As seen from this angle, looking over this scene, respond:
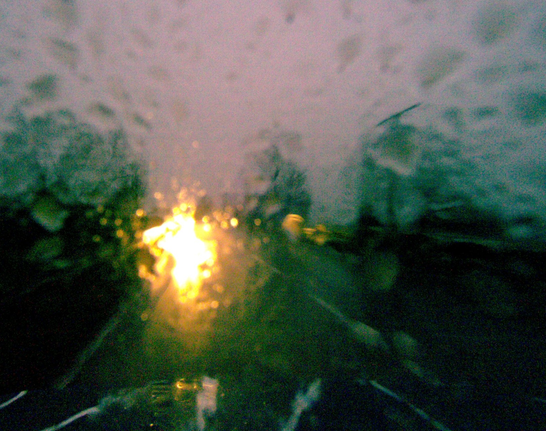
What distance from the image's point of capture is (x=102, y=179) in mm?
31920

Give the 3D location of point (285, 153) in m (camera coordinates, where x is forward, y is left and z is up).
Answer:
(64.16, -1.78, 12.16)

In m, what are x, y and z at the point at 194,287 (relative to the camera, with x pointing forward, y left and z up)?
(7.06, 1.85, -1.66)

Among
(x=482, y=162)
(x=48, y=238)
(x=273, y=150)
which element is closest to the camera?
(x=48, y=238)

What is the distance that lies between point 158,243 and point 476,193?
3240 centimetres

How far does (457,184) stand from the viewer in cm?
3998

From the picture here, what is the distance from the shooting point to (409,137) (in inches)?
956

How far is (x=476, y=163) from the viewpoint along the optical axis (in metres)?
37.4

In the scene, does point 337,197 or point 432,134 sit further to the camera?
point 432,134

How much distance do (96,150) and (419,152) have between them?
34131 mm

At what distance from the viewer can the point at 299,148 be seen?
217 feet

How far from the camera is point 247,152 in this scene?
6656 centimetres

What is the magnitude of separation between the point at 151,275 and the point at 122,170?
2146cm

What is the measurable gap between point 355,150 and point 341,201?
3.30 meters

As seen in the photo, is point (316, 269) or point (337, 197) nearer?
point (316, 269)

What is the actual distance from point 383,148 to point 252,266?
517 inches

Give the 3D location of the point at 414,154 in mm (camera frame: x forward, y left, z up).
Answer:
(38795, -14935, 6697)

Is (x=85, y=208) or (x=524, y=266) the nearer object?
(x=524, y=266)

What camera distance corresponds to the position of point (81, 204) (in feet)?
86.5

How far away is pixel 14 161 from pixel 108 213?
10.3 m

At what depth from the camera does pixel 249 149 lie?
6565 cm

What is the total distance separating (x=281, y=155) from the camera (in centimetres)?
6177

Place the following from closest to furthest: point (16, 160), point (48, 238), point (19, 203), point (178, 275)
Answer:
point (178, 275)
point (48, 238)
point (19, 203)
point (16, 160)
